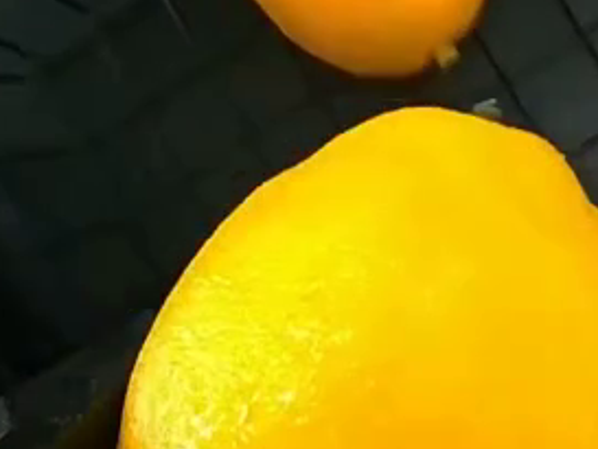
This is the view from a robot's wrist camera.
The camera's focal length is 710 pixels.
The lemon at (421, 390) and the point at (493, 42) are seventeen centimetres apart.
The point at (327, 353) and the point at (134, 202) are eighteen centimetres apart.
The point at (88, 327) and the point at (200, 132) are eight centimetres apart.
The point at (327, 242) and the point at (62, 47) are nineteen centimetres apart.
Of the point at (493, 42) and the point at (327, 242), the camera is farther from the point at (493, 42).
